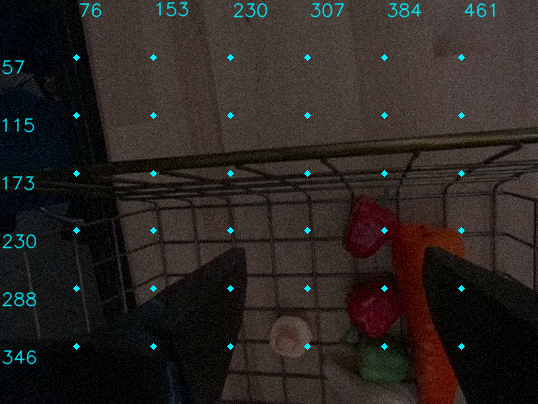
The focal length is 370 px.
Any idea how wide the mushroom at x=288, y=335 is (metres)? 0.028
